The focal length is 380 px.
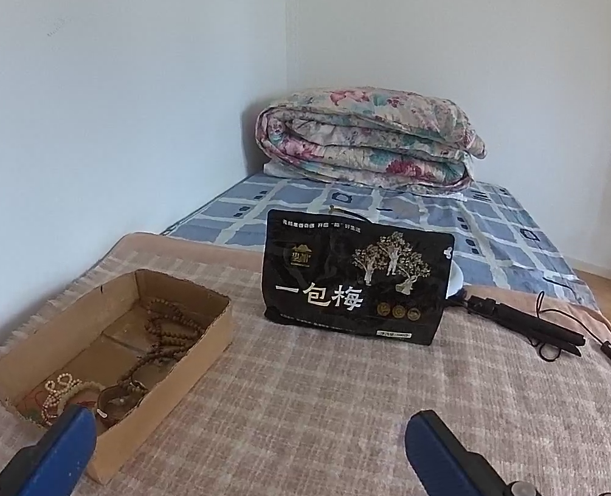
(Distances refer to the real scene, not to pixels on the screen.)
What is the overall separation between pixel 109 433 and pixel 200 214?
73.0 cm

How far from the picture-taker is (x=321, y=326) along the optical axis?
49.0 cm

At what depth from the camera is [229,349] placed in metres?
0.434

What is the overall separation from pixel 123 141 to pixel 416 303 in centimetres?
58.6

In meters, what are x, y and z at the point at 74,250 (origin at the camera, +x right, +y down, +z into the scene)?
(-0.390, -0.007, 0.552)

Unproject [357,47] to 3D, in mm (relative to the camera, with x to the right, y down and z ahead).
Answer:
(249, -867, 1446)

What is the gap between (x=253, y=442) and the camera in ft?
1.034

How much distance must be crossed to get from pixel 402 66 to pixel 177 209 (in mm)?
1156

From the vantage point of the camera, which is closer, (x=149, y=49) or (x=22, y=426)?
(x=22, y=426)

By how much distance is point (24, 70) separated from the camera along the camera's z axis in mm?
379

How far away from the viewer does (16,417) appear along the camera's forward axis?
28.4 centimetres

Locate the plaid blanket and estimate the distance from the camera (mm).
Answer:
[304, 484], 276 mm

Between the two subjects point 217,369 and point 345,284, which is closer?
point 217,369

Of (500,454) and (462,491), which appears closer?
(462,491)

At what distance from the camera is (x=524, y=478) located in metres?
0.274

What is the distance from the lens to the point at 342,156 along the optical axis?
1.181 m

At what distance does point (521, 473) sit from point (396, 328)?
0.785 feet

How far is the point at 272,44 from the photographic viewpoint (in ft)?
4.423
